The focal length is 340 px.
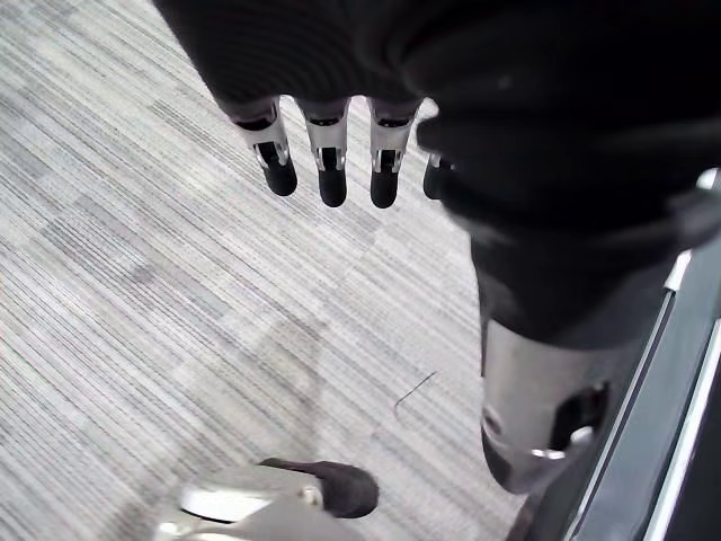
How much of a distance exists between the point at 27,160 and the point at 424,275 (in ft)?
2.448

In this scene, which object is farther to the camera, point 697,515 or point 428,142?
point 697,515

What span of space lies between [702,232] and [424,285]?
1.924 feet

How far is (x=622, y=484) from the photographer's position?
1.458 feet

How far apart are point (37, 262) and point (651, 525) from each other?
37.79 inches

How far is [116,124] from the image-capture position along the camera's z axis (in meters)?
0.655

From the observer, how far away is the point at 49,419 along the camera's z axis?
48.1cm

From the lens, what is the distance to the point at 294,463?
1.666 ft

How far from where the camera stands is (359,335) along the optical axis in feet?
1.946

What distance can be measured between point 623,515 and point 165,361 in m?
0.671

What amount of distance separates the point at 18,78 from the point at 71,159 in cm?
24.5

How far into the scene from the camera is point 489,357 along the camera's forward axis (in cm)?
9.2

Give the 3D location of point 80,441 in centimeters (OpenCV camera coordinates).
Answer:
(-40.9, 22.8, 47.9)

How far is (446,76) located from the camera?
5.7 cm

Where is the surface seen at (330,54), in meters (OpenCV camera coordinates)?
(-0.008, -0.047, 0.071)

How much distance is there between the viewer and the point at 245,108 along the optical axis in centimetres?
10.2

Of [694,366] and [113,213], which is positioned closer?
[694,366]

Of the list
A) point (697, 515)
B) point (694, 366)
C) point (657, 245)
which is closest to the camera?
point (657, 245)

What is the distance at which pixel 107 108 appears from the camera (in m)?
0.663

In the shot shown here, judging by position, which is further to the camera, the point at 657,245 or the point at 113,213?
the point at 113,213

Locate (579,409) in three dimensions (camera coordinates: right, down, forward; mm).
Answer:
(54, 34, 88)

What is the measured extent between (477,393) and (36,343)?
2.289 ft

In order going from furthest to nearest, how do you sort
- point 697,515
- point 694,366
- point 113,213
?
point 113,213
point 694,366
point 697,515
